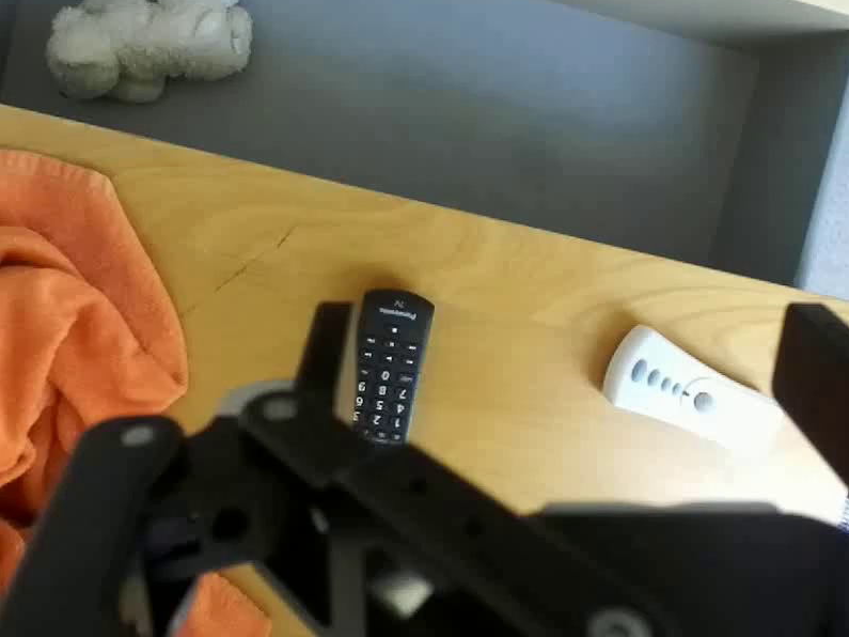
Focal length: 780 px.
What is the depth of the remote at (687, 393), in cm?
57.1
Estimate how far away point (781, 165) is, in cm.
72.0
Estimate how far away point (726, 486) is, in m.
0.600
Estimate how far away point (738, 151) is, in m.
0.797
